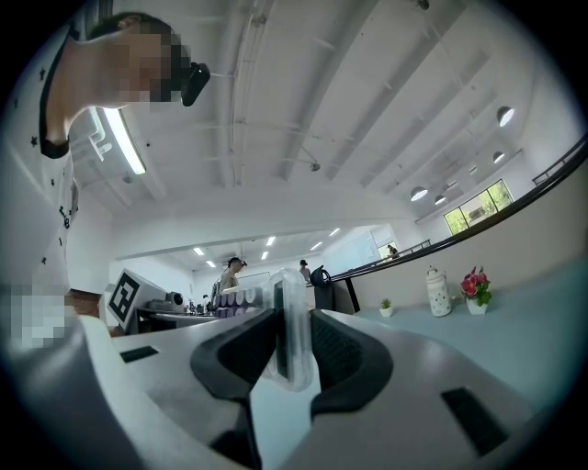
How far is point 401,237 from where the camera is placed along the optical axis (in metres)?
4.157

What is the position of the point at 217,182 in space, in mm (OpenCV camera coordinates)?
(-1639, -1200, 2584)

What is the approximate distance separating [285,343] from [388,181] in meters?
5.374

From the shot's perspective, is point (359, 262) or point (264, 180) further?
point (359, 262)

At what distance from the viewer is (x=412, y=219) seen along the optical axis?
15.288 ft

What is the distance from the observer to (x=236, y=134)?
1.727 m

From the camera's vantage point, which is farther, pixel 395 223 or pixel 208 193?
pixel 395 223

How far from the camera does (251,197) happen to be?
277.0 centimetres

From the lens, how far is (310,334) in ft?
0.314

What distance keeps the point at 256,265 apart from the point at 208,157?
4.236 meters

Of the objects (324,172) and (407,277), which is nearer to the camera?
(407,277)

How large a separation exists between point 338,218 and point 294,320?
3.454 m

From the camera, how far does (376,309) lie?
2.320ft

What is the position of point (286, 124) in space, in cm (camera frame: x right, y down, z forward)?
(-14.6, -197.8, 198.1)

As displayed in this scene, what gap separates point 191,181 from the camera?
2.258 m

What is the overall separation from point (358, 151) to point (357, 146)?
0.932 ft

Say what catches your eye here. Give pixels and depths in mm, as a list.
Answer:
- calculator [288, 331]: 96 mm

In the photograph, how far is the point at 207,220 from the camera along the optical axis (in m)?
2.335
